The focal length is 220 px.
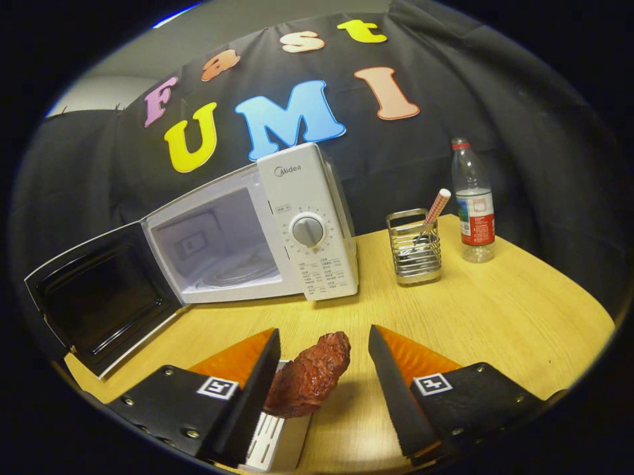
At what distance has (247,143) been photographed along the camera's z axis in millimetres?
679

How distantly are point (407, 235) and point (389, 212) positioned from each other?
411mm

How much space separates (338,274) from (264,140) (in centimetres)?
62.4

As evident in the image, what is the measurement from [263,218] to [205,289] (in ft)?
0.757

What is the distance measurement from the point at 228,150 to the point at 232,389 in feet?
2.719

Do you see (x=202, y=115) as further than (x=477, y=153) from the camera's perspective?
Yes

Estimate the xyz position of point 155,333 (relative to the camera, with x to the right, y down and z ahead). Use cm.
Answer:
(-34.9, 22.8, 32.0)

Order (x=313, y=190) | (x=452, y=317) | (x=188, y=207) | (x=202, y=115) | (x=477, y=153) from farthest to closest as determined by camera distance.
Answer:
(x=202, y=115) → (x=477, y=153) → (x=188, y=207) → (x=313, y=190) → (x=452, y=317)

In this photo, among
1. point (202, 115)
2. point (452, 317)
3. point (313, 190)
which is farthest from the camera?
point (202, 115)

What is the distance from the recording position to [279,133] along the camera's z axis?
65.3cm

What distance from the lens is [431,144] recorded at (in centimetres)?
57.5

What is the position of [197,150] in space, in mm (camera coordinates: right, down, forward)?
(-483, -409, 714)

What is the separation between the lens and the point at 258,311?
0.320 meters

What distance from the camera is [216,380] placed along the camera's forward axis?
2.51 inches

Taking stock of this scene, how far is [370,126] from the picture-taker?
0.599 m

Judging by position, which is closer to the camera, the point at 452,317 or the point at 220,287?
the point at 452,317

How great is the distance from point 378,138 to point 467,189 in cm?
44.6

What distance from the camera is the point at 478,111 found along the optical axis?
486 mm

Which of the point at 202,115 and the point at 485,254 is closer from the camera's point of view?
the point at 485,254

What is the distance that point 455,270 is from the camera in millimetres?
269

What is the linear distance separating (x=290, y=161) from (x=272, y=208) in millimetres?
70

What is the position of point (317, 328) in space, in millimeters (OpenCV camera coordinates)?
(0, 127, 244)

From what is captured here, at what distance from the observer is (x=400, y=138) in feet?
1.940
